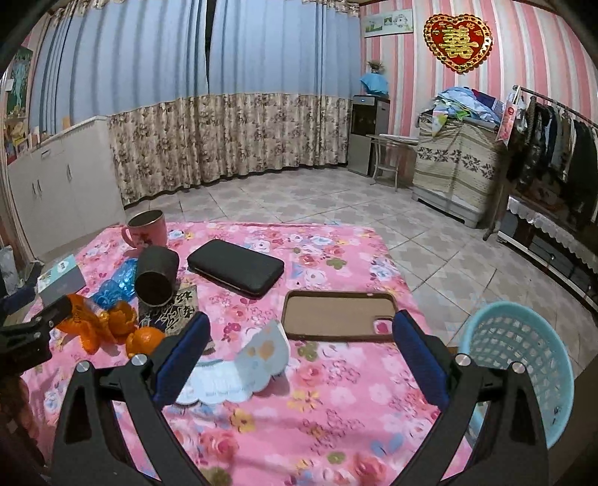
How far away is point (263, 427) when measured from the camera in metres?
0.154

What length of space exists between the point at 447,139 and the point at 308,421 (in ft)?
6.957

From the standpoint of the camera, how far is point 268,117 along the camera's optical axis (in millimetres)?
2241

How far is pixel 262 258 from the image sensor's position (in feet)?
1.175

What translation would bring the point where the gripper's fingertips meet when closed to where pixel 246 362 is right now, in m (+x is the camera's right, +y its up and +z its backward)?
(-0.054, -0.079, -0.074)

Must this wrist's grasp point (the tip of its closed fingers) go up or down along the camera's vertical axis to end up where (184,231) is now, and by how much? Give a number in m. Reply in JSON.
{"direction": "up", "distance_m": 0.065}

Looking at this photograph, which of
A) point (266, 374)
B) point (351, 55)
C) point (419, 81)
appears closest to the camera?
point (266, 374)

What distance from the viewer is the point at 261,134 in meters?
2.313

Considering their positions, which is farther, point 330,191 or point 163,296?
point 330,191

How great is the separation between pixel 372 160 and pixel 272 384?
2814 millimetres

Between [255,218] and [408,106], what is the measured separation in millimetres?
2199

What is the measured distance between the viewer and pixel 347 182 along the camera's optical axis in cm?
239.6

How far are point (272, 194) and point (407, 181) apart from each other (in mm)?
1540

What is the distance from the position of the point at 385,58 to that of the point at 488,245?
8.113 feet

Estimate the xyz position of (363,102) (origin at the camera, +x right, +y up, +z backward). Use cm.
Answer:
(76.3, 172.7, -232.0)

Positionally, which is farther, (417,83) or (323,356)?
(417,83)

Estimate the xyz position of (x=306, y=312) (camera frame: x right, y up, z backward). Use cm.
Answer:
(0.8, -8.4, -28.3)

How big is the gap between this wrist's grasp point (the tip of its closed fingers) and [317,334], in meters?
0.142

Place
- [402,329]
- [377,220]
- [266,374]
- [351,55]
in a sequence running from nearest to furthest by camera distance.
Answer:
[402,329], [266,374], [377,220], [351,55]

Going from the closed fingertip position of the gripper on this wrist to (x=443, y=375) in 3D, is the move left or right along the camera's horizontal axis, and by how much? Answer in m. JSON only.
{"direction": "right", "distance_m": 0.048}

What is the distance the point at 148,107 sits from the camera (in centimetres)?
151.1

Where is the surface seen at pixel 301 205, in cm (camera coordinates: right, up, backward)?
(1.5, 31.2, -179.9)

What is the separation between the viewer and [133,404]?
0.040 meters

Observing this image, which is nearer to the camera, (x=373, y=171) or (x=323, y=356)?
(x=323, y=356)

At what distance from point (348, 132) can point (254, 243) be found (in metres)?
2.863

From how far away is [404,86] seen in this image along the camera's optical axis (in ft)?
6.680

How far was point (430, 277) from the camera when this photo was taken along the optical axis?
1.073 meters
